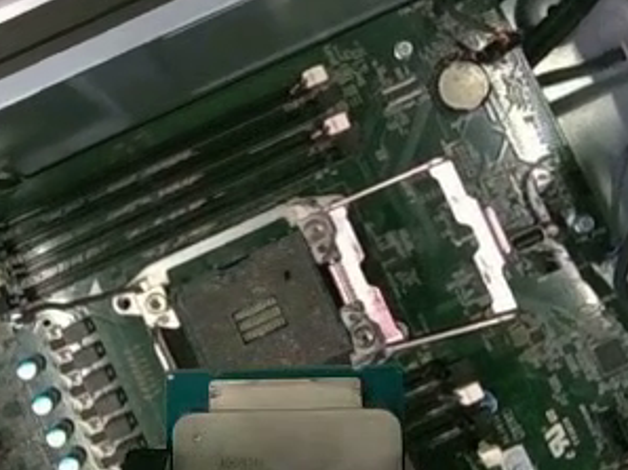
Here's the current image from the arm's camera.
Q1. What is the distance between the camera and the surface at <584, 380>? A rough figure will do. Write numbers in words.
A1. Fourteen inches

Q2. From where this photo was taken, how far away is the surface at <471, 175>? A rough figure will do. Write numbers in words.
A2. Fourteen inches

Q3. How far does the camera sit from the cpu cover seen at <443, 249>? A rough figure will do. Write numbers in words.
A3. Fourteen inches

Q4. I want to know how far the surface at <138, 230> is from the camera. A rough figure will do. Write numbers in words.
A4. Thirteen inches

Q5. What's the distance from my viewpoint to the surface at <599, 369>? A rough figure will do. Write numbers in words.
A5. Fourteen inches

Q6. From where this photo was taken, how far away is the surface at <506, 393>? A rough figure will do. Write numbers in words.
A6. Fourteen inches

